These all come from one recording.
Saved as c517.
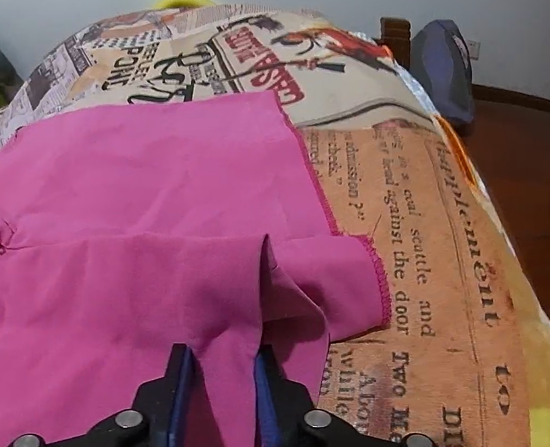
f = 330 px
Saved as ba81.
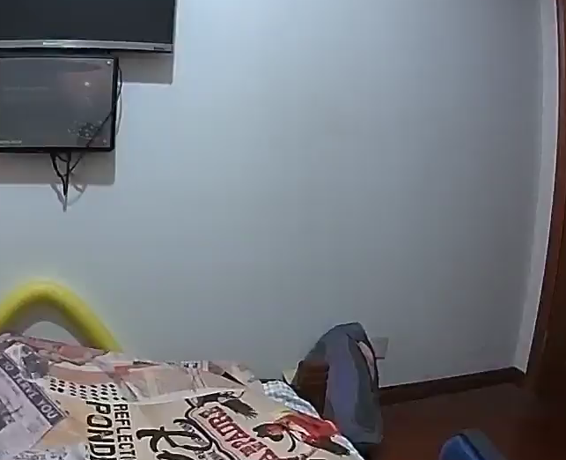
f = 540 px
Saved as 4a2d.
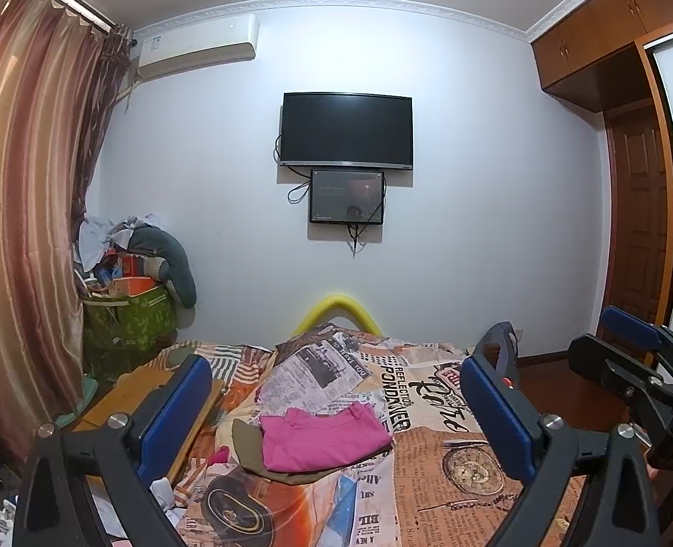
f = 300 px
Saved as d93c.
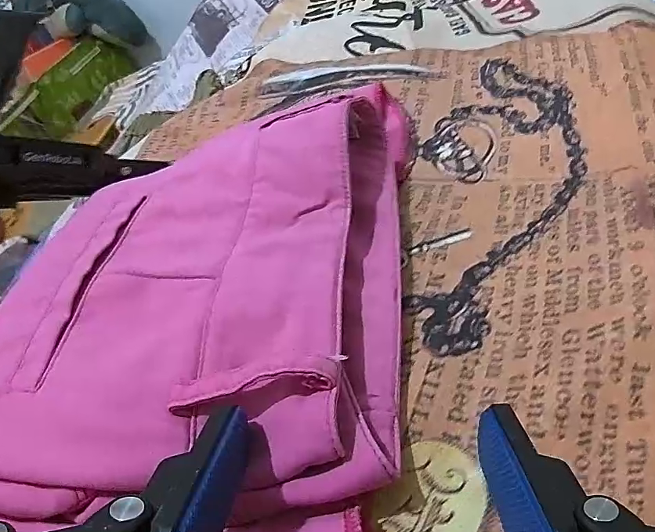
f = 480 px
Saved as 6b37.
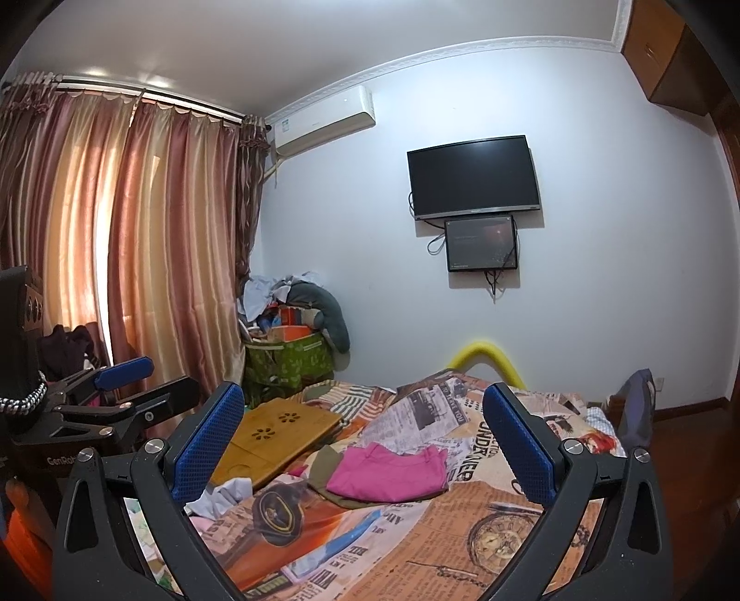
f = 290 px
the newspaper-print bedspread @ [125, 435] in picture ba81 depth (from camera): 0.783 metres
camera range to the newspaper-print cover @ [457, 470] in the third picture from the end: 0.426 metres
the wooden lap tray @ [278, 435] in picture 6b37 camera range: 0.844 metres
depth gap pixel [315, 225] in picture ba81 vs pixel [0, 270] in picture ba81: 0.418 metres
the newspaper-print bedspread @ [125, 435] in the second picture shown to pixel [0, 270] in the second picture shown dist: 1.013 metres
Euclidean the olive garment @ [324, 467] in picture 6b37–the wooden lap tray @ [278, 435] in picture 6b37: 0.303 metres
